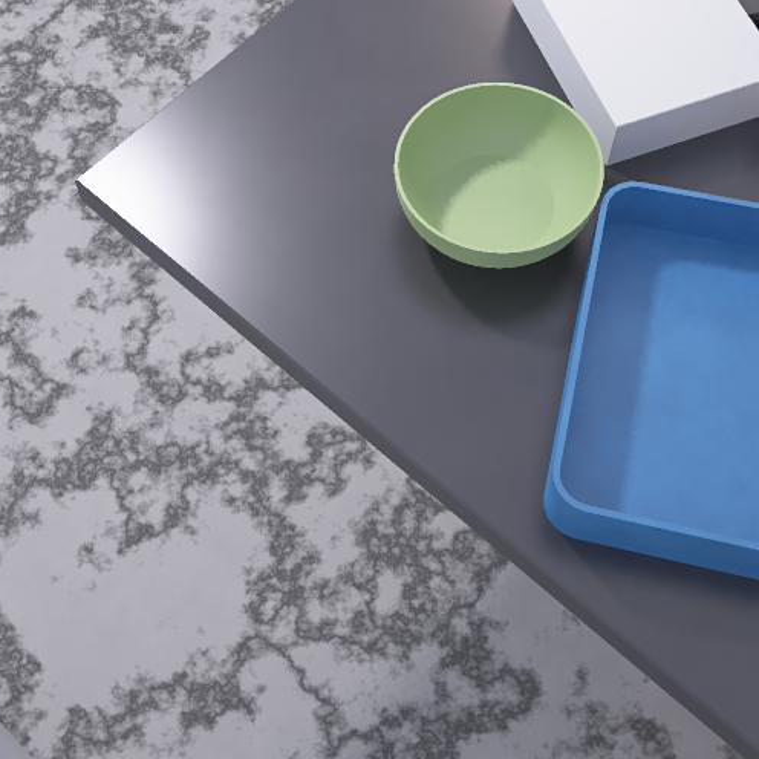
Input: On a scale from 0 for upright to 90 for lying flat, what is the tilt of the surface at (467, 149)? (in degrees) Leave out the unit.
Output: 53
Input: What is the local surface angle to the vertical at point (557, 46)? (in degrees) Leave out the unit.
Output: 0
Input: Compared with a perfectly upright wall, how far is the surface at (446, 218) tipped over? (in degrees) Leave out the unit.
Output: 89
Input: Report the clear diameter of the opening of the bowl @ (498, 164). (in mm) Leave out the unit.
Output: 134
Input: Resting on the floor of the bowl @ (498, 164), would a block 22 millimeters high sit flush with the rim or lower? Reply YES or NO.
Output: YES
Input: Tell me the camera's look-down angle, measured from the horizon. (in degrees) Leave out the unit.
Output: 64
